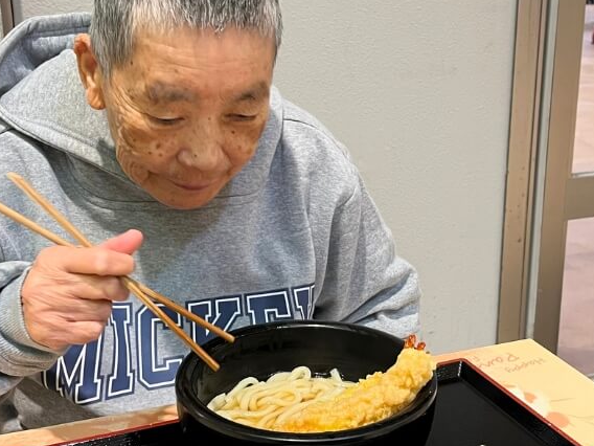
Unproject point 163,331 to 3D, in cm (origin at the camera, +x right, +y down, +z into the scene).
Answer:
(-20, 16, 120)

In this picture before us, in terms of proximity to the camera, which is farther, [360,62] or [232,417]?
[360,62]

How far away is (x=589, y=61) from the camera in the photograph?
2399 millimetres

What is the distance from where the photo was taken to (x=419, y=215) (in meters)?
2.33

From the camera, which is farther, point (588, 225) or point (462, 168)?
point (588, 225)

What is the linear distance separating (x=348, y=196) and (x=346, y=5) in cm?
90

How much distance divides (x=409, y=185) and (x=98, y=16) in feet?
4.68

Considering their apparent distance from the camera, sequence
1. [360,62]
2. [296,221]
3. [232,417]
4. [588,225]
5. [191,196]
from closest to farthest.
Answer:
1. [232,417]
2. [191,196]
3. [296,221]
4. [360,62]
5. [588,225]

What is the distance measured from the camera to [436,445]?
909 millimetres

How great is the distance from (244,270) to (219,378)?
34 centimetres

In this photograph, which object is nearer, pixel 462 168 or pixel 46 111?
pixel 46 111

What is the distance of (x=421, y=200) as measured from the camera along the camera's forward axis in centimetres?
231

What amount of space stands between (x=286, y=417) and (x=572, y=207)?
1763mm

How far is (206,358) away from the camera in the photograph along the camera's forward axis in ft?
3.00

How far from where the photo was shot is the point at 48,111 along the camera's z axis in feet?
3.84

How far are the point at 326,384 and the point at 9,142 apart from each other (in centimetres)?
58

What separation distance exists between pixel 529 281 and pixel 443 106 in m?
0.63

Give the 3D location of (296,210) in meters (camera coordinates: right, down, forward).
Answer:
(0.00, -0.02, 1.29)

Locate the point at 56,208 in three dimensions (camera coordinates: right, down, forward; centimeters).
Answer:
(-35, -2, 119)

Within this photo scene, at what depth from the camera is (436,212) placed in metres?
2.34

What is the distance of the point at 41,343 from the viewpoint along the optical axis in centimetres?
87

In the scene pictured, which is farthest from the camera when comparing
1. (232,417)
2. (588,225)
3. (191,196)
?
(588,225)

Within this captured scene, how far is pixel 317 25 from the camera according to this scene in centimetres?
205
